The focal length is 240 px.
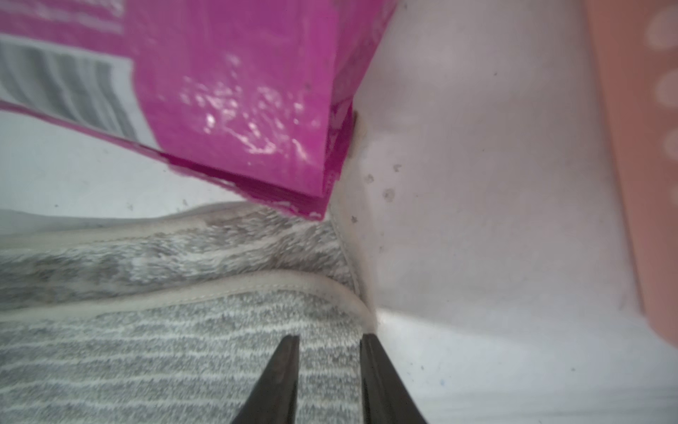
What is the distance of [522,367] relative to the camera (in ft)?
0.352

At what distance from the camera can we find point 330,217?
10.5 centimetres

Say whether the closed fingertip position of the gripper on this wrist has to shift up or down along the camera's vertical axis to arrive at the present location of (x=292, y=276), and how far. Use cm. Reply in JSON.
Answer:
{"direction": "up", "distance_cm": 2.2}

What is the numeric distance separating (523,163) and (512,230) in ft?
0.082

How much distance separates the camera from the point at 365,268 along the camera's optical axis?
108 mm

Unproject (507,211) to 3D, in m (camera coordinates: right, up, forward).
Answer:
(0.071, 0.000, 0.095)

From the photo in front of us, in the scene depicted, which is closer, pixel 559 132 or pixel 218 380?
pixel 559 132

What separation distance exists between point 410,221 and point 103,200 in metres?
0.146

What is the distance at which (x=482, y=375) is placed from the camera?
0.362ft

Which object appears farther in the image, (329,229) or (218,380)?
(218,380)

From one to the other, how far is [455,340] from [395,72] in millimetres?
111

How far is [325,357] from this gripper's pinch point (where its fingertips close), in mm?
27

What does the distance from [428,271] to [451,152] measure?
4.7 centimetres

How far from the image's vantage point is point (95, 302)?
12.2cm

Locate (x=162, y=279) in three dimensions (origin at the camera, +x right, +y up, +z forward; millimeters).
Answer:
(-84, -31, 118)

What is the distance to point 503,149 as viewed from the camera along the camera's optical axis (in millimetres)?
91

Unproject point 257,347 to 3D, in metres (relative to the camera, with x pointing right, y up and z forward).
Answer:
(-0.038, -0.064, 0.121)

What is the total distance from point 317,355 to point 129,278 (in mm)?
101

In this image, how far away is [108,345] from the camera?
12.8 cm

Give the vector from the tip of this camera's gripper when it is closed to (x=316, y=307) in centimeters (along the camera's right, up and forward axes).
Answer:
(-0.8, 0.9, 1.8)

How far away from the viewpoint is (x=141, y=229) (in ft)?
0.375

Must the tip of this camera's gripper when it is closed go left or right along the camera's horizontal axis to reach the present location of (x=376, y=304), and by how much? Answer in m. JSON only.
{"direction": "right", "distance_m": 0.020}

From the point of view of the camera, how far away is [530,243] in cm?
9.7

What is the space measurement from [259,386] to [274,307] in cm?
4.9
